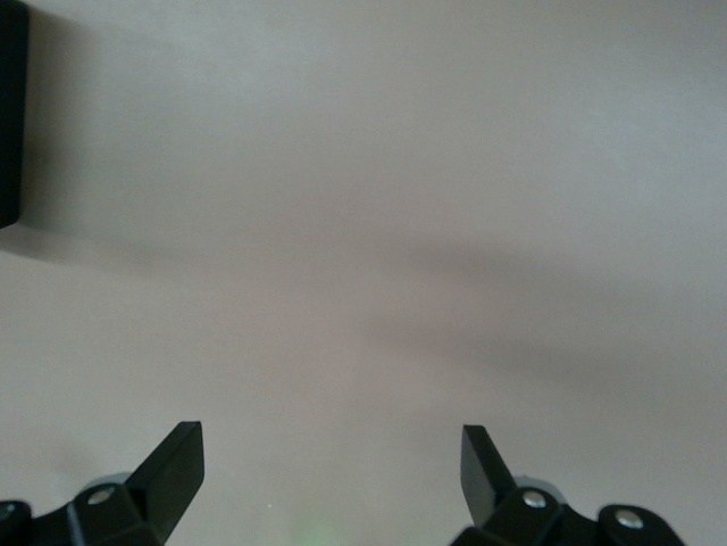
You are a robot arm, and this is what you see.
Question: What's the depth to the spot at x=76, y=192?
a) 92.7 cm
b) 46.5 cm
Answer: b

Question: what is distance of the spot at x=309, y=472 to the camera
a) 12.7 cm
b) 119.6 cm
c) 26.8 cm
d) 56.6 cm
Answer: d

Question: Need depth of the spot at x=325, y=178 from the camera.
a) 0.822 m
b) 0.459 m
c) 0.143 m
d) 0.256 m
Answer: b

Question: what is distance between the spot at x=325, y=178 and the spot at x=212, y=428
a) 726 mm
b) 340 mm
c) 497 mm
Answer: b

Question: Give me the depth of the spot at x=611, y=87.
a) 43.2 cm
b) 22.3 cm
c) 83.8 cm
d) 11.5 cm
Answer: a

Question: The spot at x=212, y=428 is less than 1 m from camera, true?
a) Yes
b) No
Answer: a

